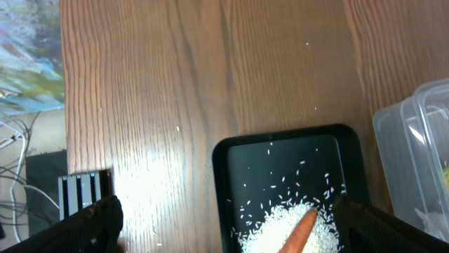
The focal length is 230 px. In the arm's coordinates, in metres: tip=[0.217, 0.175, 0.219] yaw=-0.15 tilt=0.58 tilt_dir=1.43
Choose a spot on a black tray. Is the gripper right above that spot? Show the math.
Black tray: pixel (231, 175)
Spot straight below the gripper: (226, 171)
Error right in the picture ≈ 0.008 m
Error up in the picture ≈ -0.005 m
Picture right, in the arm's axes = (cos(yaw), sin(yaw)) = (cos(-0.15), sin(-0.15)) = (0.989, -0.149)
Picture up, in the arm's axes = (-sin(yaw), cos(yaw)) = (0.149, 0.989)
Move = error right × picture right + error up × picture up = 0.008 × (0.989, -0.149) + (-0.005) × (0.149, 0.989) = (0.007, -0.006) m
Goal = tip + move = (0.217, 0.175) + (0.007, -0.006) = (0.224, 0.169) m
Length of the move = √(0.007² + (-0.006)²) = 0.009 m
Lined up (within 0.02 m)? 0.009 < 0.02, so yes
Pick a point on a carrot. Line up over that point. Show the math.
Carrot: pixel (302, 228)
Spot straight below the gripper: (226, 171)
Error right in the picture ≈ 0.099 m
Error up in the picture ≈ -0.071 m
Picture right, in the arm's axes = (cos(yaw), sin(yaw)) = (cos(-0.15), sin(-0.15)) = (0.989, -0.149)
Picture up, in the arm's axes = (-sin(yaw), cos(yaw)) = (0.149, 0.989)
Move = error right × picture right + error up × picture up = 0.099 × (0.989, -0.149) + (-0.071) × (0.149, 0.989) = (0.087, -0.085) m
Goal = tip + move = (0.217, 0.175) + (0.087, -0.085) = (0.304, 0.090) m
Length of the move = √(0.087² + (-0.085)²) = 0.122 m
Lined up to begin with (within 0.02 m)? 0.122 ≥ 0.02, so no
